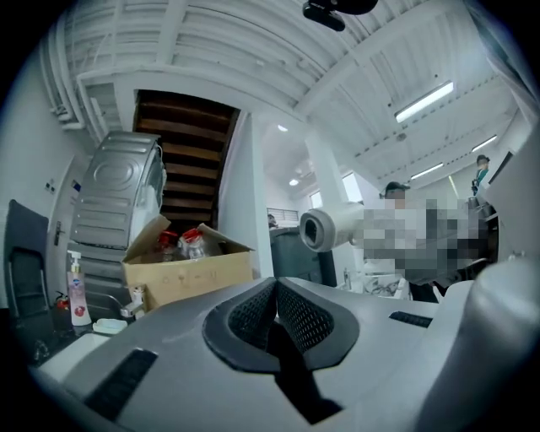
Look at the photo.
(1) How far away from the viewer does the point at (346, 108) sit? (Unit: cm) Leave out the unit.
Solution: 140.6
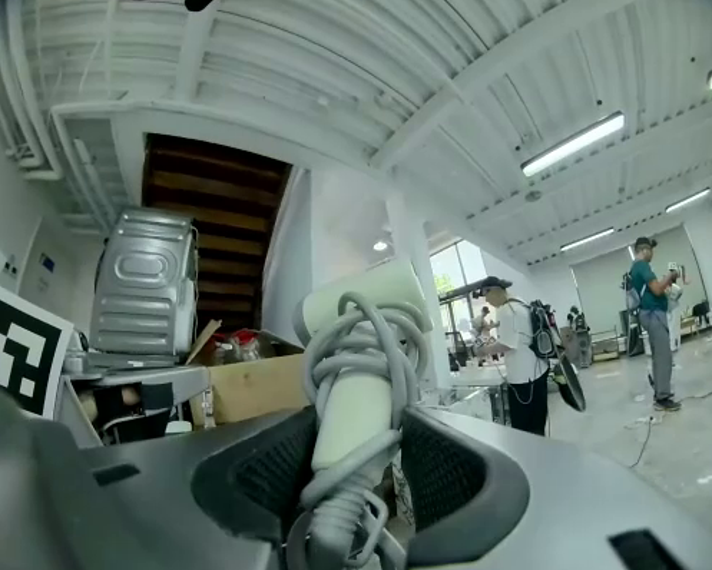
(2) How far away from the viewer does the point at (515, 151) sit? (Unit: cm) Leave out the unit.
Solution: 179.2
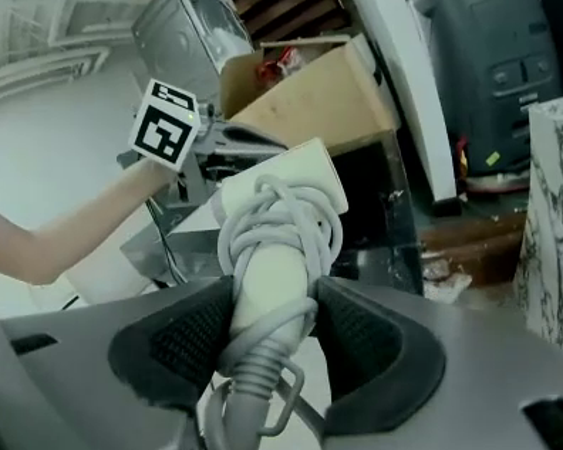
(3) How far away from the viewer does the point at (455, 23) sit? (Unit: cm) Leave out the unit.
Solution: 45.2
